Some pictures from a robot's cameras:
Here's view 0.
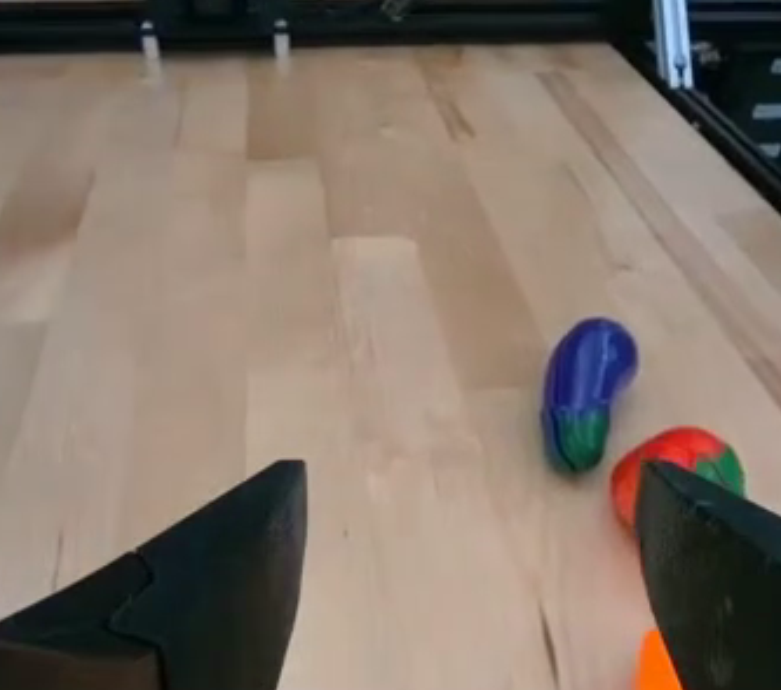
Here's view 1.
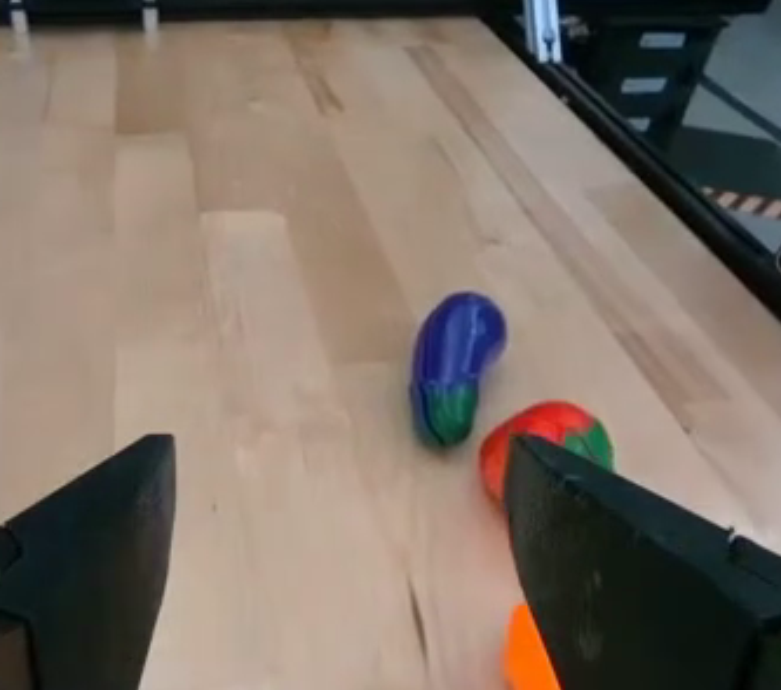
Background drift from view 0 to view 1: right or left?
left
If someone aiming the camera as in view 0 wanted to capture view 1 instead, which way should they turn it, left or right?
right
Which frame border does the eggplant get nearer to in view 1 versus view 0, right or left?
left
